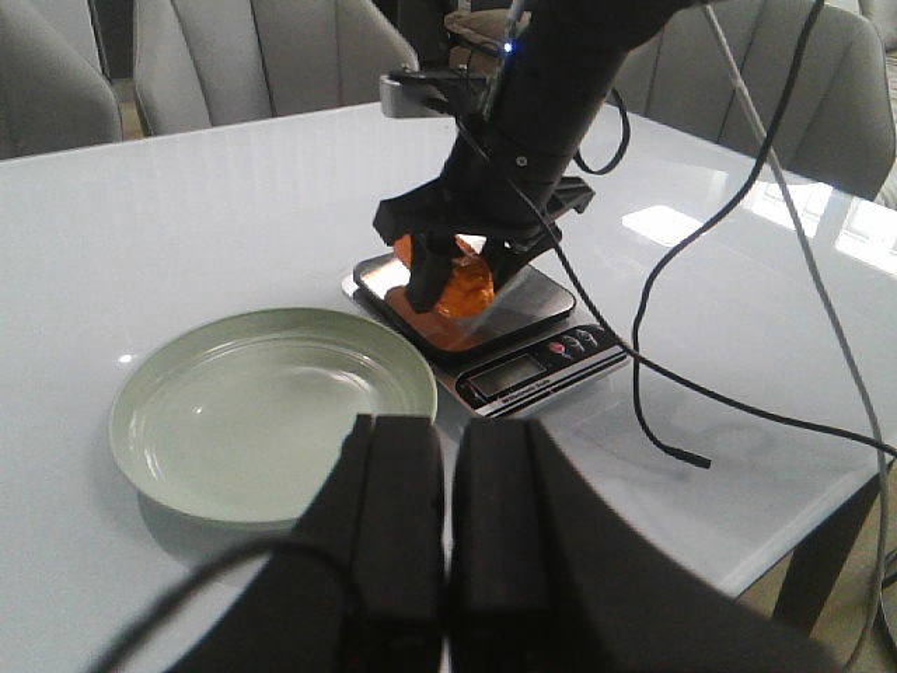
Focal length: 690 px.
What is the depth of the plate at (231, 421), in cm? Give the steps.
True size ≈ 19.0 cm
Opposite edges: (146, 494), (376, 324)
Apparent size = √((376 - 146)² + (494 - 324)²) = 286 px
Depth = focal length · true size / apparent size = 690 · 19.0 / 286 = 45.8 cm
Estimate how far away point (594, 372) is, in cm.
48.5
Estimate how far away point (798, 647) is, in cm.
6.0
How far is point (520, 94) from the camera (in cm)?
36.1
